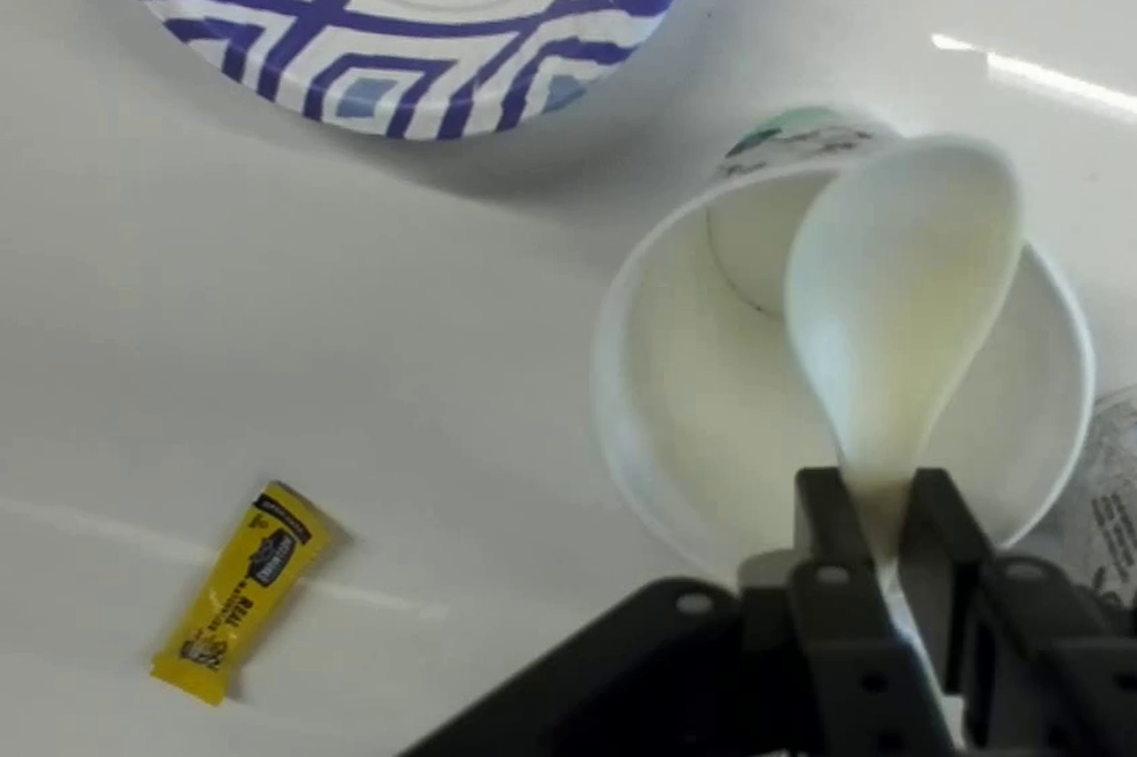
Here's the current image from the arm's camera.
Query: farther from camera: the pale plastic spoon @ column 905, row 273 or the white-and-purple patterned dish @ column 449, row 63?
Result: the white-and-purple patterned dish
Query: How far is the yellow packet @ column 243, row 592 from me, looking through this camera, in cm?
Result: 34.1 centimetres
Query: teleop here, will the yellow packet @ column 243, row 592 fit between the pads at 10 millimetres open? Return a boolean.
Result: false
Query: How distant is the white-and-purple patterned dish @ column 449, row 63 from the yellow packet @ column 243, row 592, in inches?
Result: 8.1 inches
